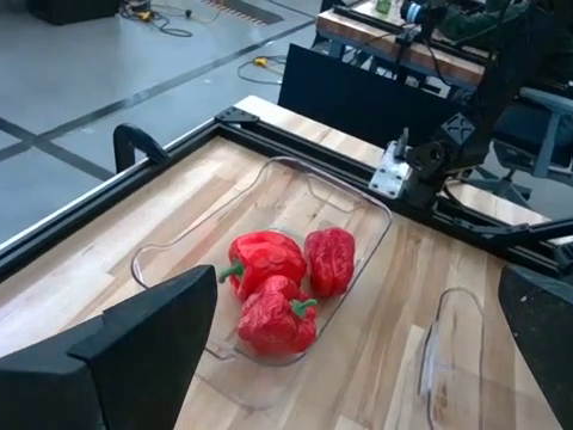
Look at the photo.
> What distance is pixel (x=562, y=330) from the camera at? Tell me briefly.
Relative to the camera, pixel (x=562, y=330) sits at a depth of 3.0 in.
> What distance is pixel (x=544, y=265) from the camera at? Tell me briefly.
Relative to the camera, pixel (x=544, y=265) sits at a depth of 21.9 in.
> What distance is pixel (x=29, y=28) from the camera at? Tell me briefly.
Relative to the camera, pixel (x=29, y=28) sits at a depth of 113.8 in.
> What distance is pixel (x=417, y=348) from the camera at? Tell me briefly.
Relative to the camera, pixel (x=417, y=348) sits at a depth of 17.0 in.
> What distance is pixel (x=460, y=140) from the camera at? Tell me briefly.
Relative to the camera, pixel (x=460, y=140) sits at a depth of 20.3 in.
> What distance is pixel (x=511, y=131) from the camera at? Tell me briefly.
Relative to the camera, pixel (x=511, y=131) sits at a depth of 67.8 in.
